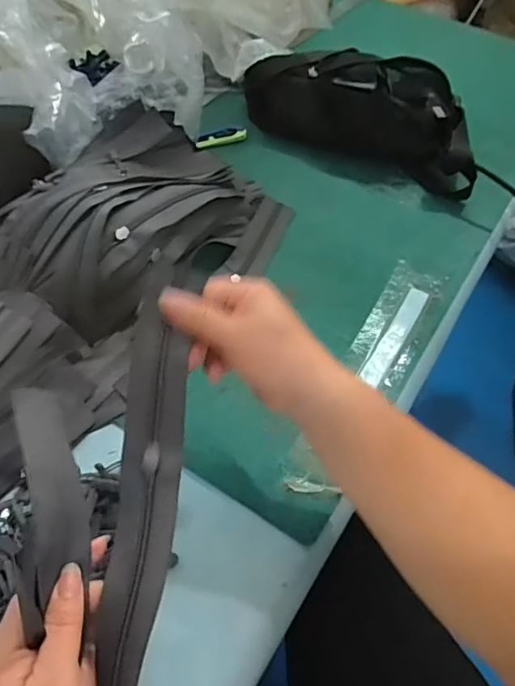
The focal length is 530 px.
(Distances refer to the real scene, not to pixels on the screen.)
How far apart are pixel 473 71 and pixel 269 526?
755 mm

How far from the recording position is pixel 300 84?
0.67m

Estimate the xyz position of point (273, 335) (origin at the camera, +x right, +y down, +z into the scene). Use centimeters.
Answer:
(1.0, -0.5, 34.2)

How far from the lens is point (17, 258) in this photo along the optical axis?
0.48 metres

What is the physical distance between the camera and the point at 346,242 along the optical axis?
599 mm

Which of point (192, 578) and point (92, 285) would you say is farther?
point (92, 285)

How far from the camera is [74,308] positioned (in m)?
0.47

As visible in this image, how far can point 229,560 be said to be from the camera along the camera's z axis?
38.4 cm

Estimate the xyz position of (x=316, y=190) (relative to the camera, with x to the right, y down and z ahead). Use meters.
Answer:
(0.070, -0.181, 0.633)

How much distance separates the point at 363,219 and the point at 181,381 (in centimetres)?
35.6

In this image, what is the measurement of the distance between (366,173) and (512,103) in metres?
0.30

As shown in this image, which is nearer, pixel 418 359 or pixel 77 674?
pixel 77 674

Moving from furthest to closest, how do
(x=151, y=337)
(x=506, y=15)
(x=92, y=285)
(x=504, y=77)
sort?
(x=506, y=15)
(x=504, y=77)
(x=92, y=285)
(x=151, y=337)

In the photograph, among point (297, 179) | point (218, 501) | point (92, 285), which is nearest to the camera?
point (218, 501)

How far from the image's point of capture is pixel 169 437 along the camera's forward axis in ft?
1.14

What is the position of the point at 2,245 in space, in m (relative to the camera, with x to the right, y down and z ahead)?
(-0.231, -0.089, 0.485)

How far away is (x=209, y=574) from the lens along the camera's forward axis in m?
0.38

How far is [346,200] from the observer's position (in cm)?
63.0

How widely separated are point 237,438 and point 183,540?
0.295 feet

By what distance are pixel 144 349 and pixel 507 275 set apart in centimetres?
138.6

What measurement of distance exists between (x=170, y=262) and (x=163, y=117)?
187 mm

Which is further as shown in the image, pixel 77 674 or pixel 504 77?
pixel 504 77

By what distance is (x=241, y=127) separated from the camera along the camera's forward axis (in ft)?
2.27
